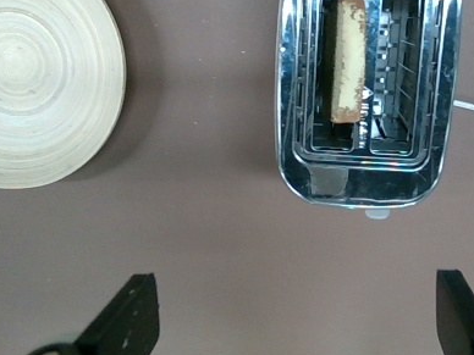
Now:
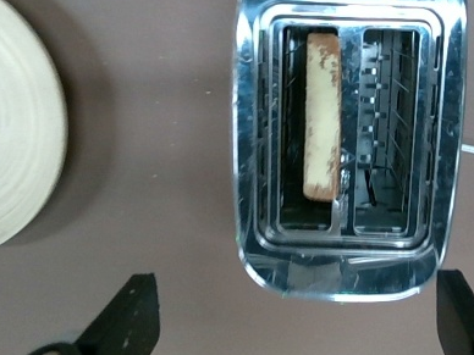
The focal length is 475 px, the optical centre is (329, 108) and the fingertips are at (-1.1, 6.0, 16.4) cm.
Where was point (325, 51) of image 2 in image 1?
[354, 7]
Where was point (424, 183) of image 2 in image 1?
[426, 115]
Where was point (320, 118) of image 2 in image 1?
[350, 56]
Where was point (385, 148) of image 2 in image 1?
[393, 96]
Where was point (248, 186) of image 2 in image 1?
[289, 113]
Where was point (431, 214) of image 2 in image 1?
[431, 139]
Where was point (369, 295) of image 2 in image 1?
[380, 203]
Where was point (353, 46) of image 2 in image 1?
[374, 6]
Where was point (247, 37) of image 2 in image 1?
out of view
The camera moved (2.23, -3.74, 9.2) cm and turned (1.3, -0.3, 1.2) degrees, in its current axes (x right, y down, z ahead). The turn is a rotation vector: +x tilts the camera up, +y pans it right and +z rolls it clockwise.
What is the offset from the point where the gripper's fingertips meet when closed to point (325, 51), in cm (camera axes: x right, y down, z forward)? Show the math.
In image 1: (354, 7)
Lens distortion: small
Corrected for the turn = (354, 7) rotated by (-1.3, 0.3, -1.2) degrees = (354, 18)
Disparity in y = 18 - 51 = -33 px
Pixels from centre = 18 - 108 = -90 px
Depth = (focal length * move down - pixels from centre * move ahead) / disparity = (475 * (-3.74) - (-90) * 9.2) / (-33) = (-1776.5 - (-828)) / (-33) = -948.5 / (-33) = 28.7 cm
Right of the camera = (x - centre x) * depth / focal length = (325 - 329) * 28.7 / 475 = -0.2 cm
Down from the camera = (y - centre y) * depth / focal length = (51 - 108) * 28.7 / 475 = -3.4 cm
From the fingertips = (right, down, depth) - fingertips = (-0.2, -3.4, 28.7) - (-1.1, 6.0, 16.4) = (0.9, -9.4, 12.3) cm
Between the fingers? no
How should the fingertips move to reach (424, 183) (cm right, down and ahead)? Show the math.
In image 1: (426, 115)
Lens distortion: small
Corrected for the turn = (426, 115) rotated by (-1.3, 0.3, -1.2) degrees = (429, 124)
Disparity in y = 124 - 183 = -59 px
Pixels from centre = 124 - 108 = 16 px
Depth = (focal length * move down - pixels from centre * move ahead) / disparity = (475 * (-3.74) - 16 * 9.2) / (-59) = (-1776.5 - 147.2) / (-59) = -1923.7 / (-59) = 32.6 cm
Right of the camera = (x - centre x) * depth / focal length = (424 - 329) * 32.6 / 475 = 6.5 cm
Down from the camera = (y - centre y) * depth / focal length = (183 - 108) * 32.6 / 475 = 5.1 cm
From the fingertips = (right, down, depth) - fingertips = (6.5, 5.1, 32.6) - (-1.1, 6.0, 16.4) = (7.6, -0.9, 16.2) cm
Between the fingers? no
